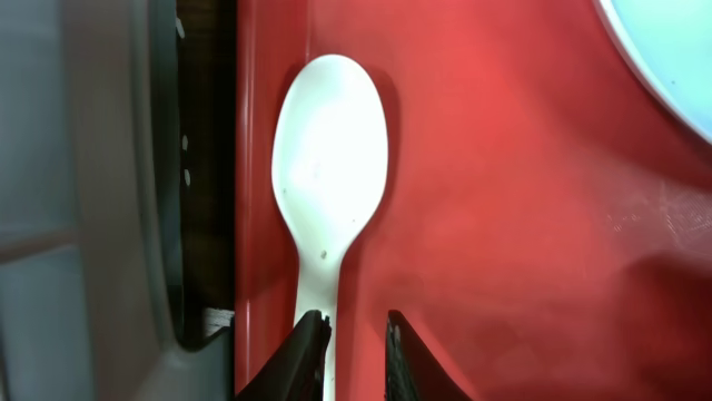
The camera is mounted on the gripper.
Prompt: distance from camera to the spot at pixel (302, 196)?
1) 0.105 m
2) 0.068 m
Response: 1) 0.105 m

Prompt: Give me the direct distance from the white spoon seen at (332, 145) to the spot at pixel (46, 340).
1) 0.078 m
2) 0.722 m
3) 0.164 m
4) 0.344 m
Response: 1) 0.078 m

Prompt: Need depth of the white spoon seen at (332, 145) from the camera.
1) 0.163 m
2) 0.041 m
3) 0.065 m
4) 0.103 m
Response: 4) 0.103 m

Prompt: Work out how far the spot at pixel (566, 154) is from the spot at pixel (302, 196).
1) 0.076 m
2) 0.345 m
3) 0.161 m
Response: 1) 0.076 m

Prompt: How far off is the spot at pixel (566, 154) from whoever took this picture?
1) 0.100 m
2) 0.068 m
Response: 1) 0.100 m

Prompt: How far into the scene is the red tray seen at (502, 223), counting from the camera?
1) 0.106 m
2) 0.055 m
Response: 1) 0.106 m

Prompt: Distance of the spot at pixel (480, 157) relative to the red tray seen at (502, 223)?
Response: 0.021 m

